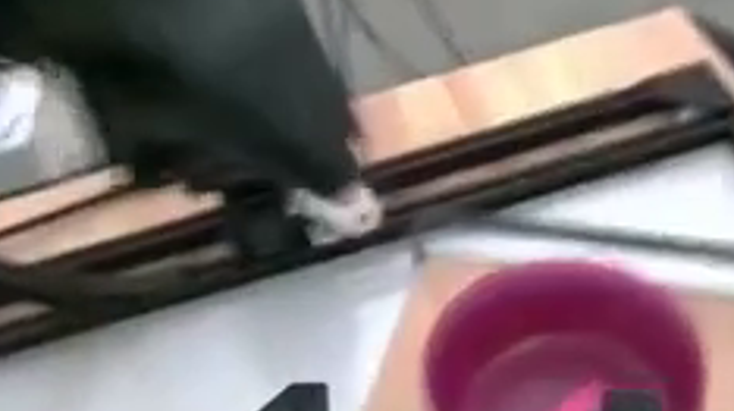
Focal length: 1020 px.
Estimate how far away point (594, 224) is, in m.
0.795
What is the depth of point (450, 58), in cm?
270.1
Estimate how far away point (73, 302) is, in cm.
76.7
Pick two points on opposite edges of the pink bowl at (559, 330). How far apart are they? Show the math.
Actual size ≈ 11.9 cm
Edge pixels: (427, 343), (702, 394)
Size in pixels = √((702 - 427)² + (394 - 343)²) = 280 px
